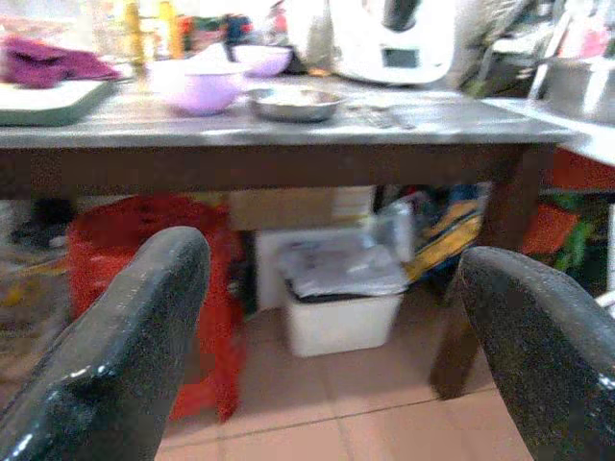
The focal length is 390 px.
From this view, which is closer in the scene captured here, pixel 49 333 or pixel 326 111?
pixel 326 111

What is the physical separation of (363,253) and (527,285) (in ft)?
3.420

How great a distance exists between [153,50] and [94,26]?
0.134 meters

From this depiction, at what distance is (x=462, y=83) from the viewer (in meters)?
1.246

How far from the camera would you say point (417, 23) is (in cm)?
96.2

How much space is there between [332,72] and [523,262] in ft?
3.620

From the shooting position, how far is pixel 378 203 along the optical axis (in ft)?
4.298

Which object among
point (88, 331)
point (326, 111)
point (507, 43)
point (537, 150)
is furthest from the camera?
point (507, 43)

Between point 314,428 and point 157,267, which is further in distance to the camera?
point 314,428

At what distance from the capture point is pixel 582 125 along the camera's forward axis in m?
0.733

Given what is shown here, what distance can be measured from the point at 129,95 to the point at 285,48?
1.562 feet

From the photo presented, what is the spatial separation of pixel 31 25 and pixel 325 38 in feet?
2.353

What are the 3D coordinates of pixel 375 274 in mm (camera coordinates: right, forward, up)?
(172, 1044, -120)

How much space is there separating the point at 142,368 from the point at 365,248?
1.086m

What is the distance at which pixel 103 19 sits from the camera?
864mm

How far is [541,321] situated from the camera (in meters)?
0.069

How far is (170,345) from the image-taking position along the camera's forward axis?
0.246ft

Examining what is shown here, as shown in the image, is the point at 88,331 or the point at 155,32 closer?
the point at 88,331

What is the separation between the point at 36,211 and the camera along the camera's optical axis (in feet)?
3.516

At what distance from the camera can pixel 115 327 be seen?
0.061 metres

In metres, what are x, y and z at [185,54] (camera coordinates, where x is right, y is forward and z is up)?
(-0.306, 0.947, 0.428)

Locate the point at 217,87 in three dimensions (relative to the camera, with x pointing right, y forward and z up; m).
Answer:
(-0.134, 0.557, 0.203)

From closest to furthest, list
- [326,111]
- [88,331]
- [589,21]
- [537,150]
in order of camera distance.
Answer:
[88,331]
[326,111]
[537,150]
[589,21]
